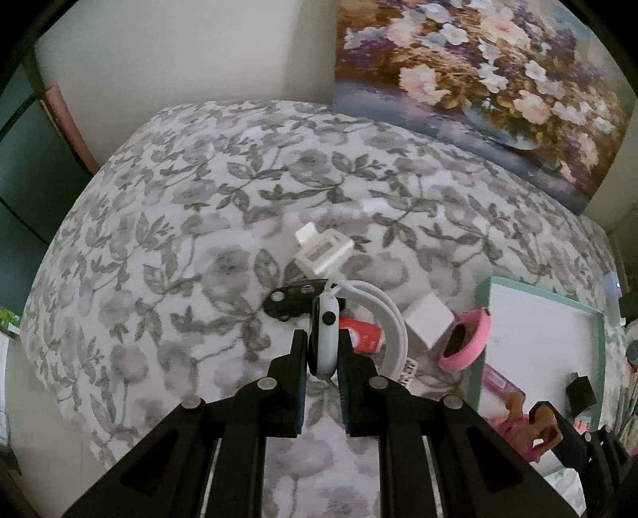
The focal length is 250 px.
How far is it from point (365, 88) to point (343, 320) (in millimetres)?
381

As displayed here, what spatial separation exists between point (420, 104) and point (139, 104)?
0.822 metres

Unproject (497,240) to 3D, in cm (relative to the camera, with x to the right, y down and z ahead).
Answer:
(23.9, -4.4, 26.0)

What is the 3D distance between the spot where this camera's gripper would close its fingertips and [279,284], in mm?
121

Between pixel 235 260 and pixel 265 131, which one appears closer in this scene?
pixel 235 260

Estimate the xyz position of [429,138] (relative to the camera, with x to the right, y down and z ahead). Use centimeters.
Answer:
(19.7, -24.0, 35.1)

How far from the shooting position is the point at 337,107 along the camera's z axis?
371mm

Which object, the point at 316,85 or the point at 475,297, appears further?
the point at 316,85

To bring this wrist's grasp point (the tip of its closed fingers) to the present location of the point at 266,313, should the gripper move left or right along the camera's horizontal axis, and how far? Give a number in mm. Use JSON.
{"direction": "left", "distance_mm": 47}

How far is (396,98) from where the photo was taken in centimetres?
32.1

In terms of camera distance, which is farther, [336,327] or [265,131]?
[265,131]

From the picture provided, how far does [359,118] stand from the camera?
14.63 inches

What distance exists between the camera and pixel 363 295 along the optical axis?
0.379ft

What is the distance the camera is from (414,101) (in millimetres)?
314

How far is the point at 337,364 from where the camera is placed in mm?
97

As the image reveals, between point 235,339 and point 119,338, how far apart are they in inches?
6.26

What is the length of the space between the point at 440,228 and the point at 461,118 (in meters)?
0.232

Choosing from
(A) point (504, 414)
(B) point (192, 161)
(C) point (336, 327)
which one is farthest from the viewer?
(B) point (192, 161)

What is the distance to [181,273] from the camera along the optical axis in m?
0.248

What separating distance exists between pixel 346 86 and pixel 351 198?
0.784 feet

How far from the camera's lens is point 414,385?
0.198 m

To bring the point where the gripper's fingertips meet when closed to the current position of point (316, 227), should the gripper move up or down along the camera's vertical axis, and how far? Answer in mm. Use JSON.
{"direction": "up", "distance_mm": 85}

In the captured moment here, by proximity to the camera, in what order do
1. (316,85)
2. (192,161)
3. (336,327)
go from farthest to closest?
(316,85) → (192,161) → (336,327)

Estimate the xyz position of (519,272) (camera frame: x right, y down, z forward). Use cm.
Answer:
(26.3, -0.2, 24.1)

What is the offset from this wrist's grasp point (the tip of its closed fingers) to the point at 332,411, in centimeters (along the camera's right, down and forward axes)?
(1.3, 8.6, 6.1)

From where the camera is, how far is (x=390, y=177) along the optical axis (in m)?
0.303

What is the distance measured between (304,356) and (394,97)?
1.385 ft
